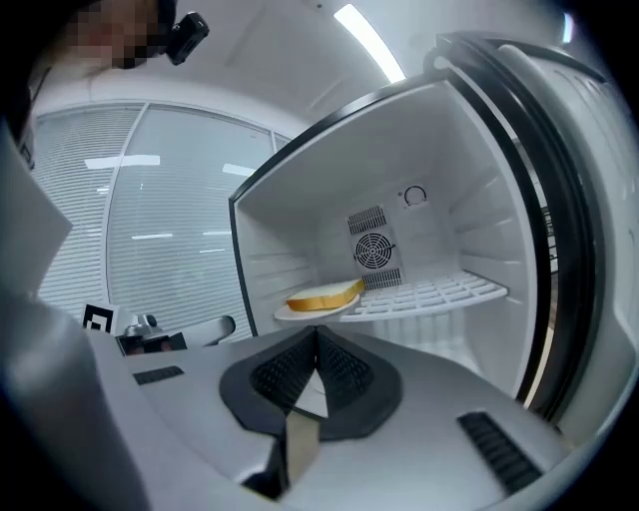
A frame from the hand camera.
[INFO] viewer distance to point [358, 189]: 303 mm
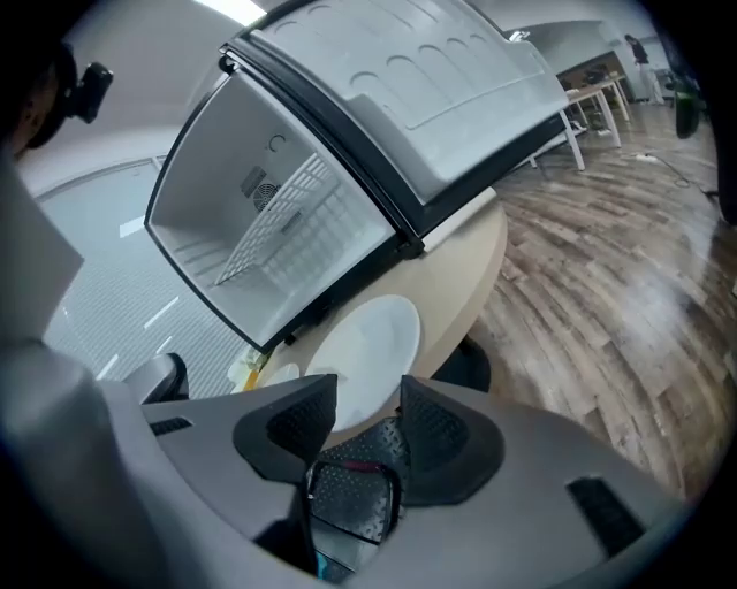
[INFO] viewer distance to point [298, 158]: 365 mm
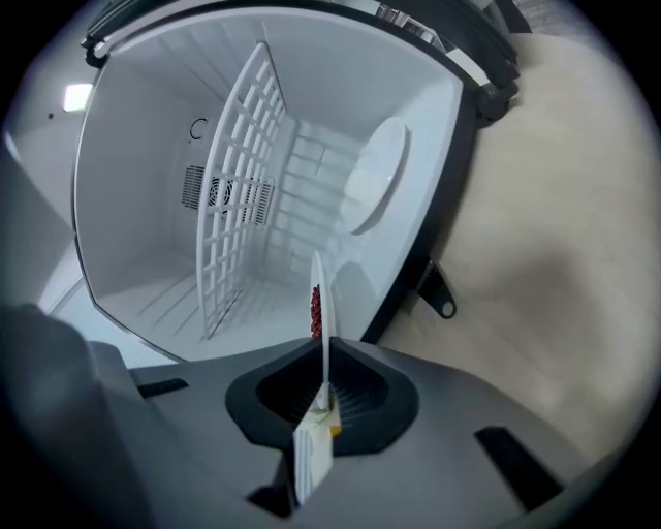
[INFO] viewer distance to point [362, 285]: 159 mm
